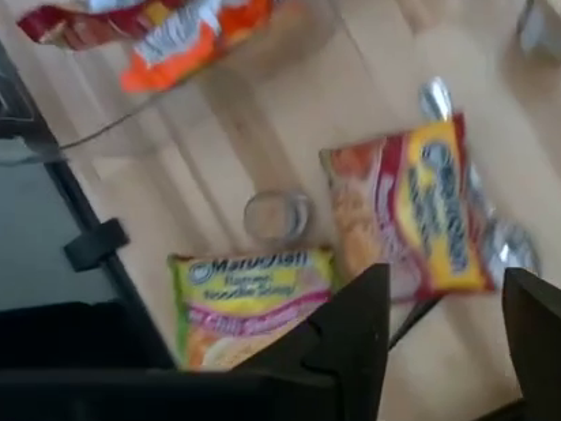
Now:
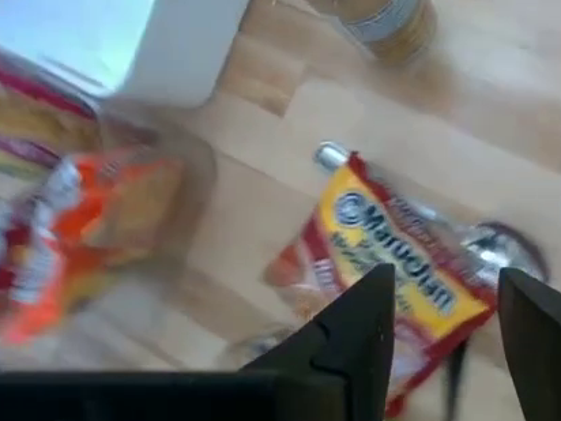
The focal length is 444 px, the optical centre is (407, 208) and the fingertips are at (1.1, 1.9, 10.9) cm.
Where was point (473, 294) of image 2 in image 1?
[482, 271]
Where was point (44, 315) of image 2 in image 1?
[156, 80]
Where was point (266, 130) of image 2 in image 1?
[394, 36]
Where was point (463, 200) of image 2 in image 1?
[509, 200]
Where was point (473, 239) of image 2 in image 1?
[503, 234]
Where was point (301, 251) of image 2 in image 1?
[375, 160]
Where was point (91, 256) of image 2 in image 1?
[217, 55]
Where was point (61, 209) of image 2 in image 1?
[227, 3]
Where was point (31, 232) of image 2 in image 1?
[190, 3]
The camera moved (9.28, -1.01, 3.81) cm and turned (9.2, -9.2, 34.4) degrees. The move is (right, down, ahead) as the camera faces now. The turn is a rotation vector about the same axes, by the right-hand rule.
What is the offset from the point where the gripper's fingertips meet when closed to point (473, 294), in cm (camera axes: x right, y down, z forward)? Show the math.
Match in image 1: (482, 271)
Lens distortion: small
Corrected for the turn = (482, 271) rotated by (-9.2, 9.2, -34.4) degrees = (603, 266)
Disparity in x = 603 - 473 = 130 px
Pixels from centre = 603 - 407 = 196 px
Depth = (focal length * move right - pixels from centre * move ahead) / disparity = (444 * 9.28 - 196 * 3.81) / 130 = (4120.32 - 746.76) / 130 = 3373.56 / 130 = 26.0 cm
Right of the camera = (x - centre x) * depth / focal length = (473 - 407) * 26.0 / 444 = 3.9 cm
Down from the camera = (y - centre y) * depth / focal length = (294 - 208) * 26.0 / 444 = 5.0 cm
From the fingertips = (right, down, depth) - fingertips = (3.9, 5.0, 26.0) - (1.1, 1.9, 10.9) = (2.8, 3.1, 15.1) cm
Between the fingers? no
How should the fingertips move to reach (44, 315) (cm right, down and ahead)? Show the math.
Match in image 1: (156, 80)
Lens distortion: small
Corrected for the turn = (156, 80) rotated by (-9.2, 9.2, -34.4) degrees = (235, 286)
Disparity in x = 235 - 44 = 191 px
Pixels from centre = 235 - 407 = -172 px
Depth = (focal length * move right - pixels from centre * move ahead) / disparity = (444 * 9.28 - (-172) * 3.81) / 191 = (4120.32 - (-655.32)) / 191 = 4775.64 / 191 = 25.0 cm
Right of the camera: about -20.7 cm
Down from the camera: about 6.1 cm
From the fingertips = (right, down, depth) - fingertips = (-20.7, 6.1, 25.0) - (1.1, 1.9, 10.9) = (-21.8, 4.2, 14.1) cm
Between the fingers? no
